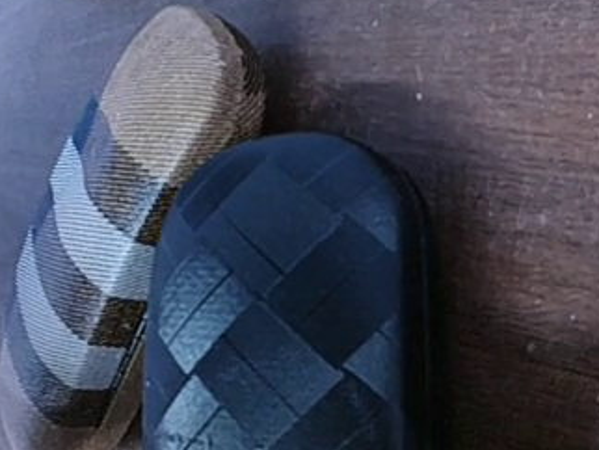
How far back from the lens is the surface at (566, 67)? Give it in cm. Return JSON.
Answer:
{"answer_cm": 11.0}
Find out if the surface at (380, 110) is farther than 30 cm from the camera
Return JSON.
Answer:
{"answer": false}
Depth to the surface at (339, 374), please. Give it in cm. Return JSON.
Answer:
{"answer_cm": 10.7}
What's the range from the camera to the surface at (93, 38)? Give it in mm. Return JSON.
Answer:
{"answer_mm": 258}
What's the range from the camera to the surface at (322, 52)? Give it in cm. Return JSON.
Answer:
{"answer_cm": 15.7}
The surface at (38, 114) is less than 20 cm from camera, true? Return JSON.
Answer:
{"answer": false}
